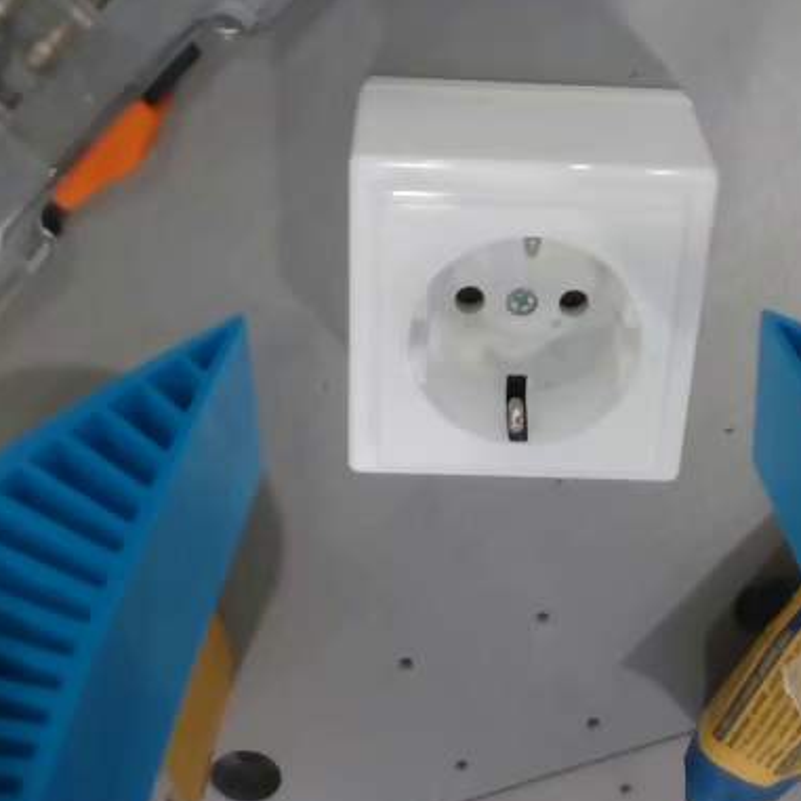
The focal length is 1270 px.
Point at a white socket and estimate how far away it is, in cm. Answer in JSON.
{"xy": [532, 221], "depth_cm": 21.1}
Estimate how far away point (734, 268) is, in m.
0.268
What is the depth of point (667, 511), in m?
0.295
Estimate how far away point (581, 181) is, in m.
0.210
